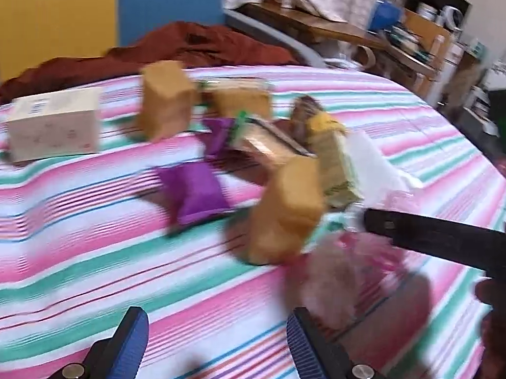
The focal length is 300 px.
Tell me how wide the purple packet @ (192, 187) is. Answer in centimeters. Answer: 3.9
